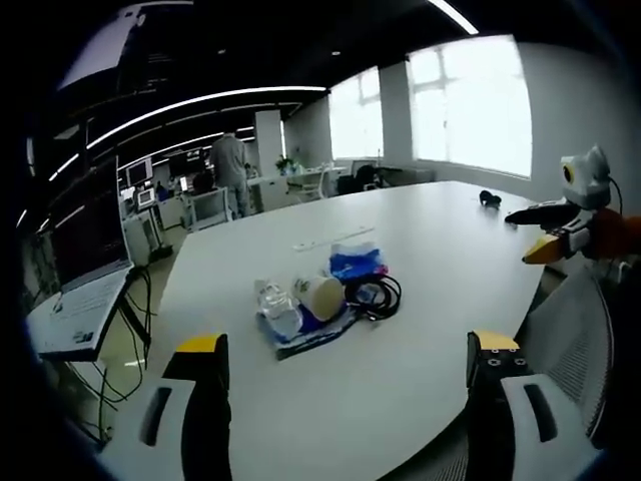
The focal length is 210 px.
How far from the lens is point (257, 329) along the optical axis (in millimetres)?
347

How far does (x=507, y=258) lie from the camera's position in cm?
49.1

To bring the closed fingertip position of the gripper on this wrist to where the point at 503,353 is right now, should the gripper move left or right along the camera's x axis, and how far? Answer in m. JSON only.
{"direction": "right", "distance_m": 0.081}

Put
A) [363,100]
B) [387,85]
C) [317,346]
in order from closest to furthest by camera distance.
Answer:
[317,346], [387,85], [363,100]

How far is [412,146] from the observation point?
2.706m

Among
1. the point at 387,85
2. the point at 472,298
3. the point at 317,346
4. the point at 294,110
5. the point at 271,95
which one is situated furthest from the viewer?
the point at 294,110

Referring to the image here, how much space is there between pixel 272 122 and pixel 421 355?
6111 mm

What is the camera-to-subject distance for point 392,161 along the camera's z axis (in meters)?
3.142

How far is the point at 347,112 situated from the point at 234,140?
251.8 cm

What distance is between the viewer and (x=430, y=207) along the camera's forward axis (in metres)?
0.973

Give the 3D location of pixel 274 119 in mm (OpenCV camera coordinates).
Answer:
(-1816, -3477, 4839)

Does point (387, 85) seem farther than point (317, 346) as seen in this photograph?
Yes

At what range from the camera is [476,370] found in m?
0.068

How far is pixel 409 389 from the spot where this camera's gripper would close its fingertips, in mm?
194

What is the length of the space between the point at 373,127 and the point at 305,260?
351.4 centimetres

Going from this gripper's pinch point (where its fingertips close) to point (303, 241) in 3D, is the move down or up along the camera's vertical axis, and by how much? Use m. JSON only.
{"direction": "up", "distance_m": 0.071}

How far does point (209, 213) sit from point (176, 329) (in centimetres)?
204.1

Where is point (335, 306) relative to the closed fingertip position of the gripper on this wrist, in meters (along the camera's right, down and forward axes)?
(-0.008, 0.050, 0.229)

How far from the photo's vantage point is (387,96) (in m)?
2.680

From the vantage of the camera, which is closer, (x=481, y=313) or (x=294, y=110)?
(x=481, y=313)

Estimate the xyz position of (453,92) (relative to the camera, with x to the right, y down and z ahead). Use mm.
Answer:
(1390, -1918, 1838)

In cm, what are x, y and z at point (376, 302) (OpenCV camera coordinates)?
(6.6, 10.5, 39.1)

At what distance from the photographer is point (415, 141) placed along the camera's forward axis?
2640 millimetres

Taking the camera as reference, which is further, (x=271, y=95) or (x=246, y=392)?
(x=271, y=95)

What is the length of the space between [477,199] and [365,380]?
1.302m

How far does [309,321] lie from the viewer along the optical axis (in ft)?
1.121

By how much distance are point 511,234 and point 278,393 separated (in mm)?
883
